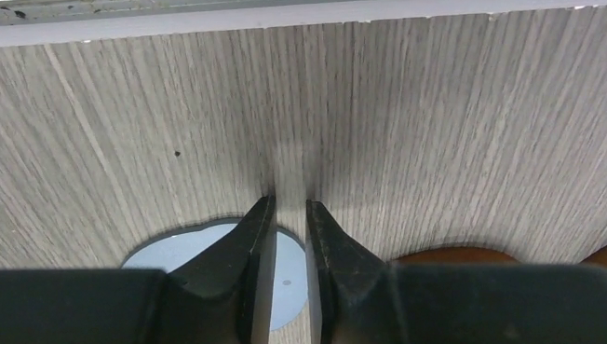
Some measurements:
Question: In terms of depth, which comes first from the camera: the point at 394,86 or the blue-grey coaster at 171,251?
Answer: point at 394,86

